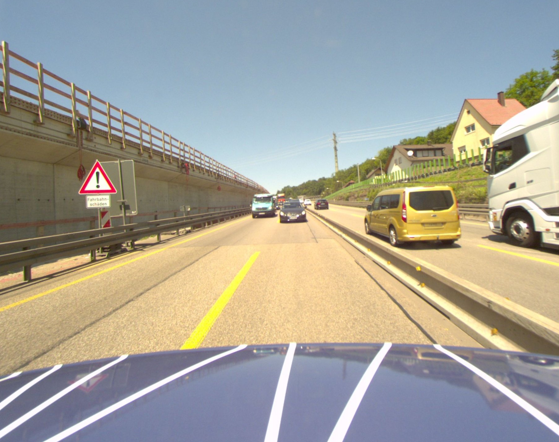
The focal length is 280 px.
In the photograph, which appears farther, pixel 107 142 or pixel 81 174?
pixel 107 142

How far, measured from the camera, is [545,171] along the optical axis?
630 centimetres

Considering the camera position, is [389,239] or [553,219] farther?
[389,239]

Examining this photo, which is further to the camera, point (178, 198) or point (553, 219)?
point (178, 198)

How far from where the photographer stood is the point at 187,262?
824 cm

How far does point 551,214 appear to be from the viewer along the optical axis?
6228 mm

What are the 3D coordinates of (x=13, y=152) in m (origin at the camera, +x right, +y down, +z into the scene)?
(-8.55, -2.23, 9.38)

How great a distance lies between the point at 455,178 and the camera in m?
23.7

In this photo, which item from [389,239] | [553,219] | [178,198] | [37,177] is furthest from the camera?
[178,198]

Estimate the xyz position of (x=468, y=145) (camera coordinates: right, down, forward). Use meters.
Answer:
(28.19, -11.23, 39.72)

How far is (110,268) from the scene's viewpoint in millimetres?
8126

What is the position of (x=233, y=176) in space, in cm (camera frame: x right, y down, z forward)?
(-625, -627, 3923)

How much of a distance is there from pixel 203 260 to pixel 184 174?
1501cm

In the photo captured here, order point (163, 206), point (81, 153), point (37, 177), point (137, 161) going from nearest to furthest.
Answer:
point (37, 177)
point (81, 153)
point (137, 161)
point (163, 206)

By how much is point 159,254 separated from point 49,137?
565cm

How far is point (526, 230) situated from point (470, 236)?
2450mm

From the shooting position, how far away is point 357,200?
4541cm

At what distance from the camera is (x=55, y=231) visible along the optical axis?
11.5m

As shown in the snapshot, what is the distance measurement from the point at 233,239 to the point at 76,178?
7.27m

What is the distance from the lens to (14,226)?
32.5 ft

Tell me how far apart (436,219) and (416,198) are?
90 centimetres

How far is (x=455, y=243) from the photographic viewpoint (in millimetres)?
6049

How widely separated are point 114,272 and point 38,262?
1.52 m
